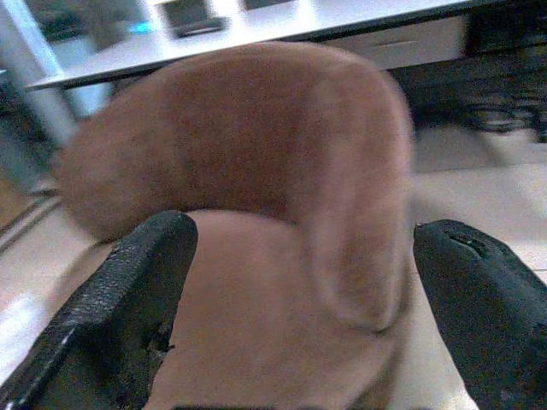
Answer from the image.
Question: What is the distance between the camera and the spot at pixel 163,129 in centimetres?
Answer: 84.0 centimetres.

Question: camera to the spot at pixel 401,148 distance pls
In centimetres, please.
Answer: 46.1 centimetres.

Question: the depth at the spot at pixel 134,111 in centimetres?
Answer: 84.1 centimetres.

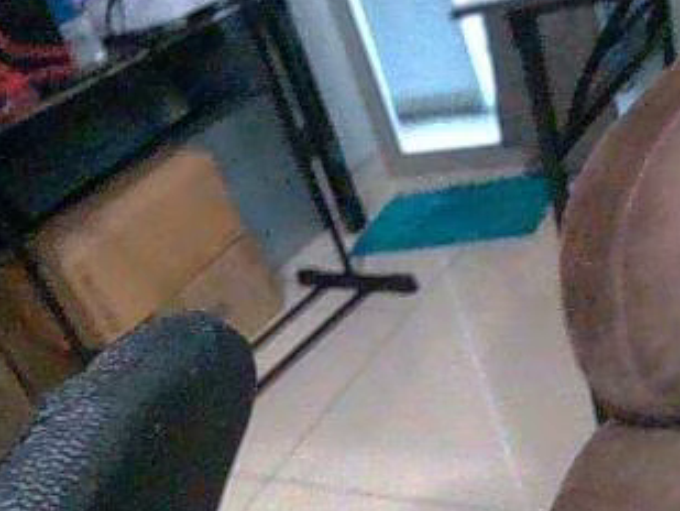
Question: What is the distance between the camera and the spot at pixel 91,408 in centimetres?
Answer: 7.8 centimetres.

Question: camera to the spot at pixel 623,375 distance pls
In centimetres, please.
Answer: 78.4 centimetres.

Question: the depth at the spot at pixel 553,146 in centimetres?
Answer: 117.1 centimetres.

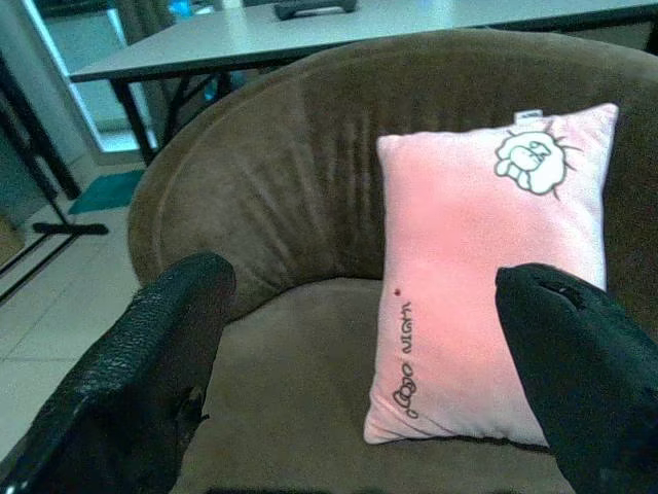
Question: What is the distance between the camera and the spot at pixel 314,472 in centimetres?
Answer: 46.4 centimetres.

Question: camera to the spot at pixel 448,284 distance pls
In centimetres, please.
Answer: 46.6 centimetres.

Question: the depth at the spot at pixel 209,249 in centimetres?
Answer: 63.3 centimetres.

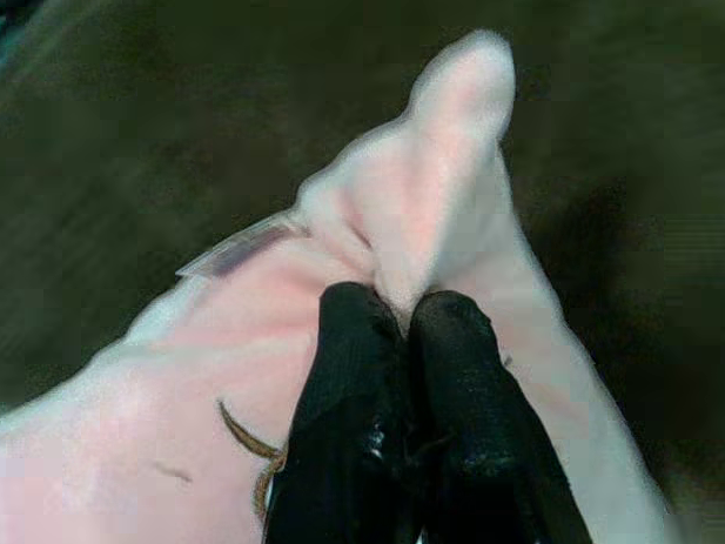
Question: What is the distance between the camera and the spot at pixel 487,88 in centimetres?
Answer: 9.4 centimetres.

Question: camera to the spot at pixel 522,321 distance pls
In centimetres, please.
Answer: 11.7 centimetres.

Question: the depth at the spot at pixel 266,373 in centimetres?
Answer: 10.9 centimetres.

